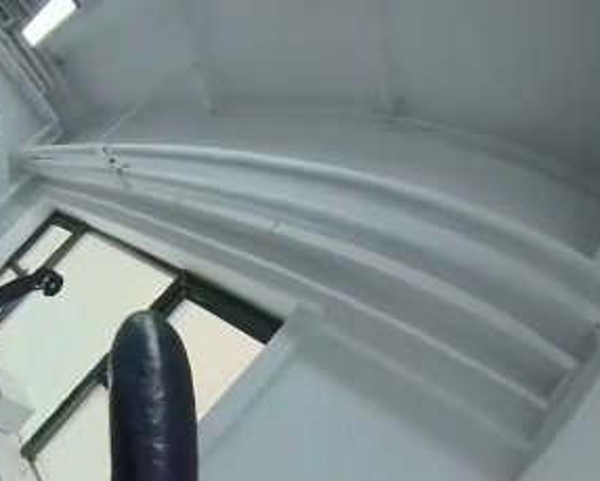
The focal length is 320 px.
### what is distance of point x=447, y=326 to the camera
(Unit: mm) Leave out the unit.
1331

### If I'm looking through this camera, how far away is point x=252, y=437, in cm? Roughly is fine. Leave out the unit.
108

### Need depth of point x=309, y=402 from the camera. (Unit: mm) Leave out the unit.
1177

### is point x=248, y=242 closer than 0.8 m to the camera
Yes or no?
no

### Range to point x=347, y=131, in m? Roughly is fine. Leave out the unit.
2.26

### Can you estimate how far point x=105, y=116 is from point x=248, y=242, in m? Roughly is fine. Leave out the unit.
3.54

